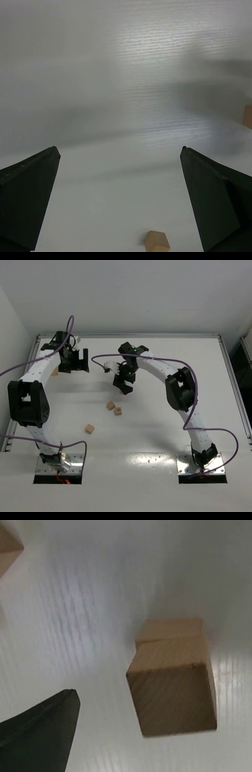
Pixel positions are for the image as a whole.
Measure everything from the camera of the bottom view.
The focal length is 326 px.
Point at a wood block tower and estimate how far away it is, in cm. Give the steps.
Location: (172, 685)
Edge pixels: (127, 681), (211, 672)
Size in pixels = √((211 - 127)² + (681 - 672)²) = 84 px
Physical size ≈ 3.0 cm
Depth = focal length × physical size / size in pixels = 326 × 3.0 / 84 = 11.6 cm
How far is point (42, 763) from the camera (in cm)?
11.1
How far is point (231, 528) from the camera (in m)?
0.148
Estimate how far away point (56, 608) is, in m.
0.173
